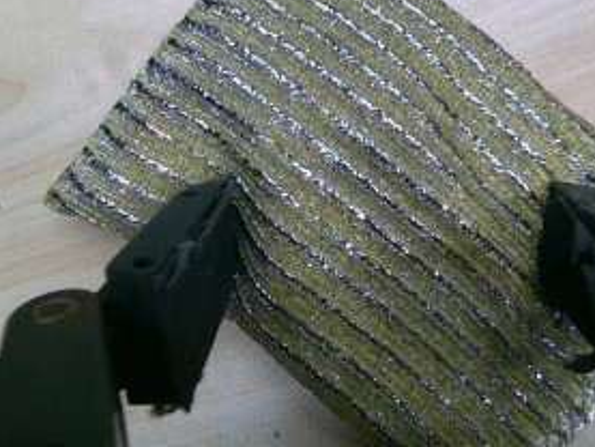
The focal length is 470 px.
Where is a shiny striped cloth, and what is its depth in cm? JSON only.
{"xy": [323, 89], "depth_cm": 11.3}
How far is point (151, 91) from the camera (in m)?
0.117
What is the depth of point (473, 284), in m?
0.110
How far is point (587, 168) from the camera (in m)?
0.101
